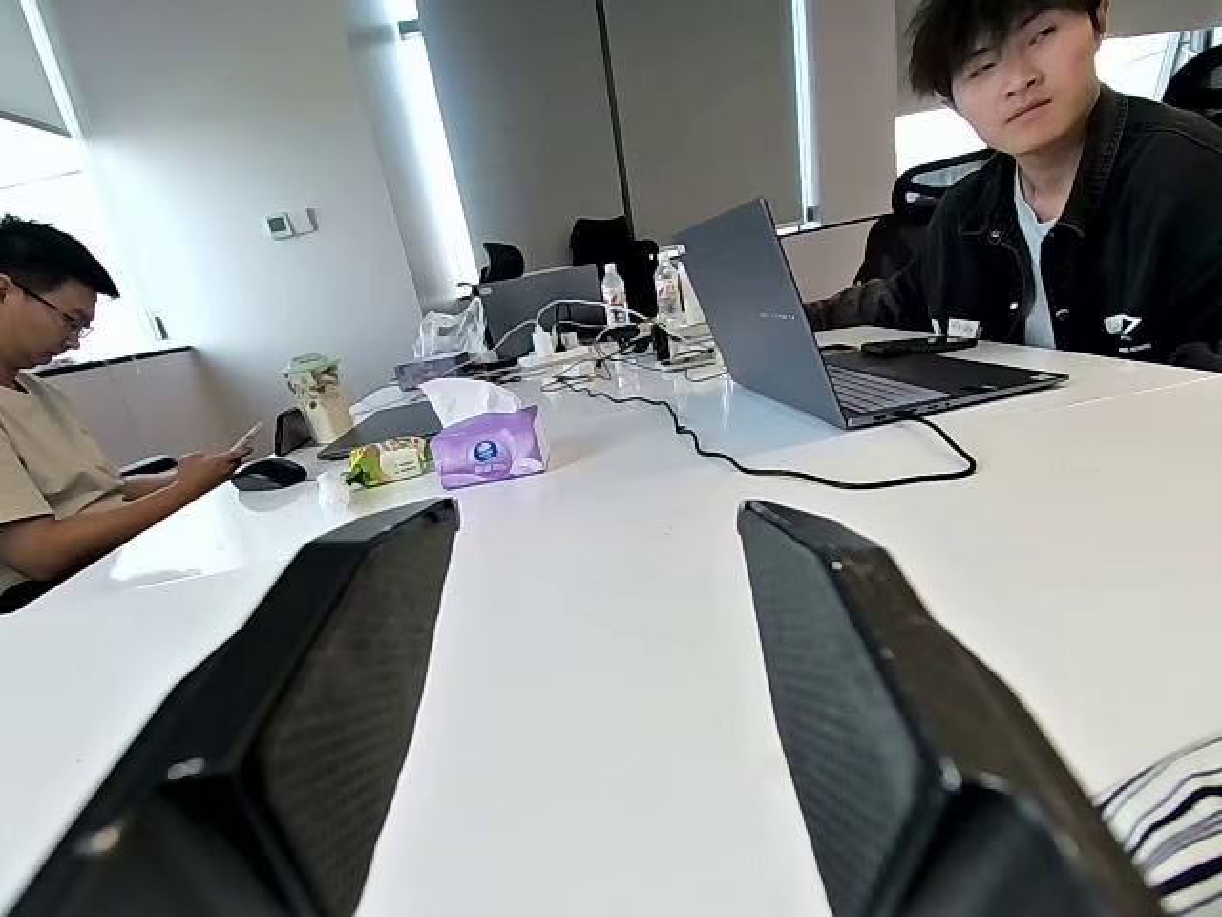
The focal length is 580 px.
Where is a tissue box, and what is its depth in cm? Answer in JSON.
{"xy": [489, 447], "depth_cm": 65.9}
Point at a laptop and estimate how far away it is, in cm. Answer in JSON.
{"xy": [927, 386], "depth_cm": 68.6}
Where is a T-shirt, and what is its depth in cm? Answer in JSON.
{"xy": [58, 472], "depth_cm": 104.0}
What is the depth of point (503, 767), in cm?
26.9
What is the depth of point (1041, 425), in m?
0.535
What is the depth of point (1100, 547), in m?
0.343
